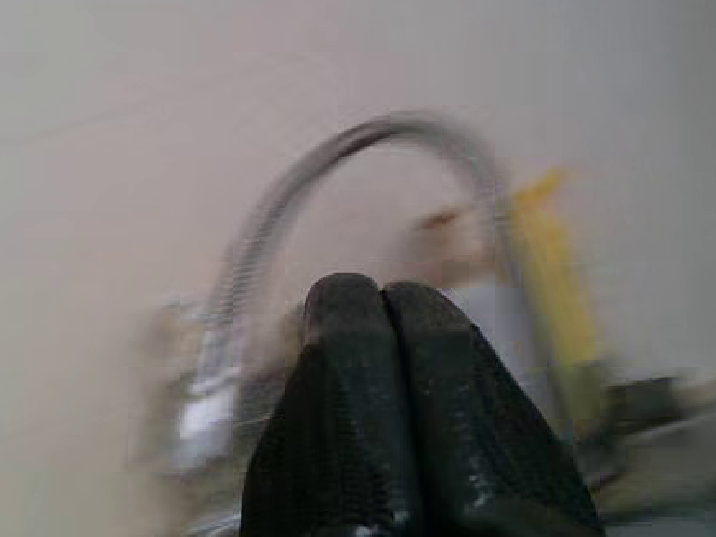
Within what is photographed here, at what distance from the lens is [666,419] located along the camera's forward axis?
49.5cm

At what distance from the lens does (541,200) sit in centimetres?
52.5

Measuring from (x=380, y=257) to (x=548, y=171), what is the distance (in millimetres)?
150

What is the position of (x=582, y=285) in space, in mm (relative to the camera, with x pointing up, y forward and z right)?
(-13, 510, 169)

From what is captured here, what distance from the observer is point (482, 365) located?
7.3 cm

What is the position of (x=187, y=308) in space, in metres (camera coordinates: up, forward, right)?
(-0.032, 0.532, -0.136)

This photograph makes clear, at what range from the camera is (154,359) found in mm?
541

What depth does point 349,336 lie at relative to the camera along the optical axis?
7.6 cm

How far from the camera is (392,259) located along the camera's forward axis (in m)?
0.53

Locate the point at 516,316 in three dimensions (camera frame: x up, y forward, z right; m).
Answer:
(-0.034, 0.483, 0.113)

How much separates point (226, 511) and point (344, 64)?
1.182 feet

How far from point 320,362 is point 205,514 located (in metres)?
0.50

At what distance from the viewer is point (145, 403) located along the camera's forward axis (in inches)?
21.38

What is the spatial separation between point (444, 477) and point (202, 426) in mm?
242

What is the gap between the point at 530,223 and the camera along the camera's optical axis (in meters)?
0.51

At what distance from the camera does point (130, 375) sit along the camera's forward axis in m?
0.54

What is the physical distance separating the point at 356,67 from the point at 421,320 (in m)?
0.49
